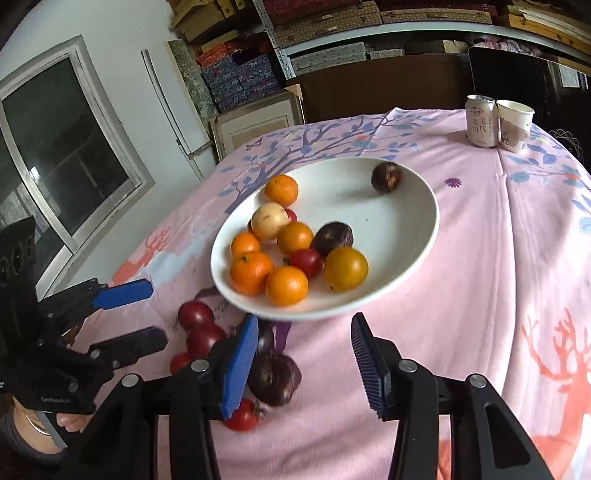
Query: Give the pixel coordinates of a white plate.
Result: (x=416, y=209)
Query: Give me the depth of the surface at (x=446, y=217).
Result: Roughly 23.9cm.
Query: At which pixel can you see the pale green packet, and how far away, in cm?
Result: I can't tell, because I don't see any pale green packet.
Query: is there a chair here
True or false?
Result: False.
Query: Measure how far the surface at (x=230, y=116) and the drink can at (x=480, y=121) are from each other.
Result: Roughly 140.4cm.
